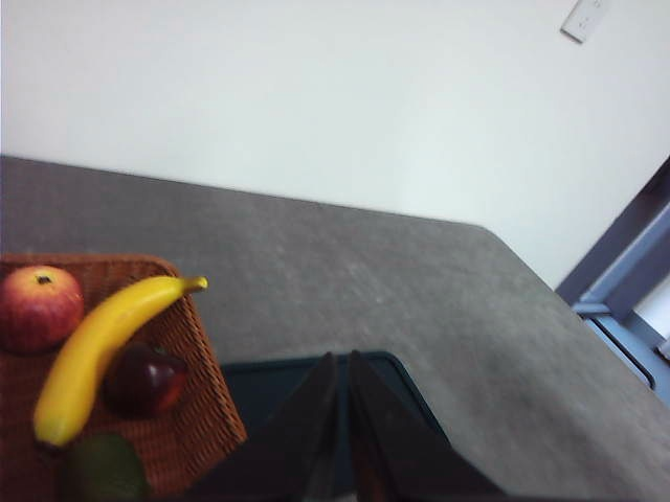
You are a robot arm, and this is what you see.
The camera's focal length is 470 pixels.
Q: How far forward is the wicker basket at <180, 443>, measured from the fingertips along where the gripper points, in m?
A: 0.231
Q: Give the two-axis move, ignoring depth, that centers the gripper on the banana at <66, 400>. Use m. Count right and down as positive.
A: -0.218, 0.170
Q: Measured only along the gripper's pointing direction, how far away from the fingertips is the banana, in m?
A: 0.205
Q: What's the distance from my viewpoint to the red apple at <40, 295>, in m?
A: 0.399
Q: Give the up/down error between the gripper's forward axis and the wicker basket, measured in the wrist camera view. Use m. Positive means down.
A: 0.237
